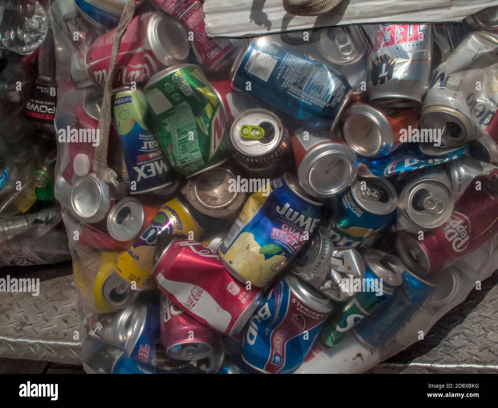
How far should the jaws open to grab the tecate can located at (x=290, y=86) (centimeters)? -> 5.9 cm
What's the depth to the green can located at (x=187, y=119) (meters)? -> 0.568 m
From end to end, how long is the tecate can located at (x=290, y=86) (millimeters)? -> 115 mm
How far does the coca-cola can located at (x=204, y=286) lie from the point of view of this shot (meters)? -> 0.592 m
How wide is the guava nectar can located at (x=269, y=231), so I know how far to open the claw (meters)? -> 0.070 m
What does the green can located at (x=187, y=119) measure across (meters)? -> 0.074 m
